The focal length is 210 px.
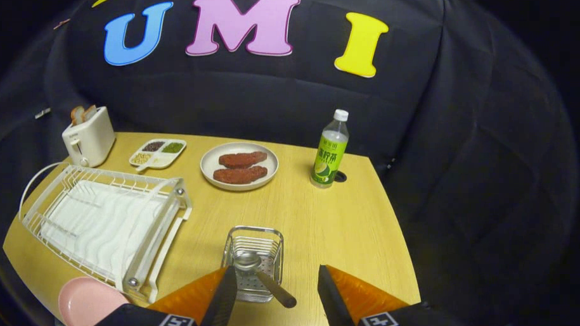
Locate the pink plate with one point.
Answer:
(85, 304)

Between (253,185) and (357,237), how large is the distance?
260mm

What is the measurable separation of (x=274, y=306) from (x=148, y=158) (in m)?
0.536

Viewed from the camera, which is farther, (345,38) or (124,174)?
(345,38)

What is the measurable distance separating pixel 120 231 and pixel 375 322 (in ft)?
1.425

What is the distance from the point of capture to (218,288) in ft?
0.302

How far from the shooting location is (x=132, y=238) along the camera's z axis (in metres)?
0.277

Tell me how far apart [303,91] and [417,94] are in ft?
1.627

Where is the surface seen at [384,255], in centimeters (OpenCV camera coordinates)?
(19.6, 20.8, 35.0)

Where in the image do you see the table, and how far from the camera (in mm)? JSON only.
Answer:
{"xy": [326, 228], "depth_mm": 399}

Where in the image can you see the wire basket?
[257, 247]

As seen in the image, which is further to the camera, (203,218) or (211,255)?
(203,218)

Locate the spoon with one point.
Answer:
(262, 276)

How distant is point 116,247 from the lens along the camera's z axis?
24.7 centimetres

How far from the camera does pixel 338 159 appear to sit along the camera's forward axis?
0.472 meters

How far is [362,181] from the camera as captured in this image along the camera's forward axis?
0.557m

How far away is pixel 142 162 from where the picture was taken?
18.81 inches

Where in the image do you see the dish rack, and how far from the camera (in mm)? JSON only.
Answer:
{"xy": [105, 222], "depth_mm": 286}

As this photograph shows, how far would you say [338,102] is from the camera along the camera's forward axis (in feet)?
2.372

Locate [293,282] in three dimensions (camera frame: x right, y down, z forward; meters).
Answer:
(0.007, 0.221, 0.286)

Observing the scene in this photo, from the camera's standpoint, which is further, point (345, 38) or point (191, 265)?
point (345, 38)

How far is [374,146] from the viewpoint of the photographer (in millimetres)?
863
